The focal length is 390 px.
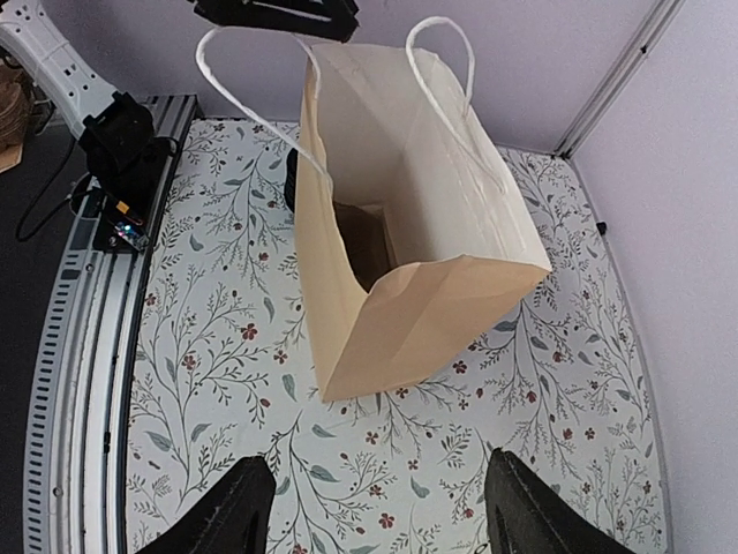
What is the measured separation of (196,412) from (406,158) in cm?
34.4

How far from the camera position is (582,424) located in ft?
1.46

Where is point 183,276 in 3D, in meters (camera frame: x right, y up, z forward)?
(-0.225, -0.002, 0.439)

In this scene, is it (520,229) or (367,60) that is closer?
(520,229)

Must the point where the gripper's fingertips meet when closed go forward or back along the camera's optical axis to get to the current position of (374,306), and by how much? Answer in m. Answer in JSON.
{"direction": "forward", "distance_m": 0.109}

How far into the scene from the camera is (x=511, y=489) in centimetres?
7.5

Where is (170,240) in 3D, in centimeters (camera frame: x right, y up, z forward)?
(-25.6, 4.3, 45.7)

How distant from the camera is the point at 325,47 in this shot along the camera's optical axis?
10.79 inches

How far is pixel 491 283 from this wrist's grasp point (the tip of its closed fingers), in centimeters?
14.2

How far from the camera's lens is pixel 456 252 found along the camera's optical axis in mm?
312

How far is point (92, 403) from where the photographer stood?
0.34 meters

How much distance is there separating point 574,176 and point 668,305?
31.2cm

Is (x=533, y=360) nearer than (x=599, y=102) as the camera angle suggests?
Yes

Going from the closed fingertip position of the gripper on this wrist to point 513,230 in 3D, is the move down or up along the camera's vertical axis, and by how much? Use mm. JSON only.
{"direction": "up", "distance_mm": 80}

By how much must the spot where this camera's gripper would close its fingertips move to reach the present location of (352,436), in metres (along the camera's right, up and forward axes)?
(-0.021, -0.120, 0.300)

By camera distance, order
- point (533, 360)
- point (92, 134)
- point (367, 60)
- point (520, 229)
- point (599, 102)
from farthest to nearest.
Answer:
point (599, 102) > point (533, 360) > point (92, 134) > point (367, 60) > point (520, 229)

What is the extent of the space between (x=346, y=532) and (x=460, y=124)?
392mm

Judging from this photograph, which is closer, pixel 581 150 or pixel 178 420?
pixel 178 420

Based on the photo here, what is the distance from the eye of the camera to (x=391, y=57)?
29.0 cm

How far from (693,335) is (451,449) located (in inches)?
15.67

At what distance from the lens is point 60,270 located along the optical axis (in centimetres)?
40.2

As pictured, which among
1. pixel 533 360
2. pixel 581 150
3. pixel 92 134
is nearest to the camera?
pixel 92 134

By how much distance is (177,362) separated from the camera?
39.0cm

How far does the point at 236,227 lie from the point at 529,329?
40.8 cm

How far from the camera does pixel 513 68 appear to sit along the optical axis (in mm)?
581

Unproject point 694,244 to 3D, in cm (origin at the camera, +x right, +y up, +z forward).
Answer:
(47.6, 4.4, 44.0)

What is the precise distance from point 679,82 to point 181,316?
31.11 inches
